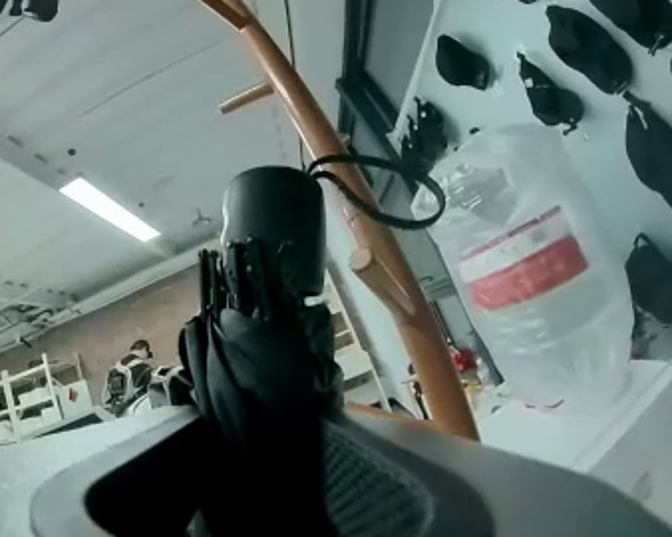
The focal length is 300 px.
**Say the depth of the spot at pixel (384, 140). Answer in feet. A rough figure will do. Number only.**
6

**Which sits in front relative to the camera, the umbrella at (261, 347) or the coat rack at (396, 285)?**
umbrella

**Is the spot at pixel (183, 279) nearer than 5.3 ft to the camera or not?**
No

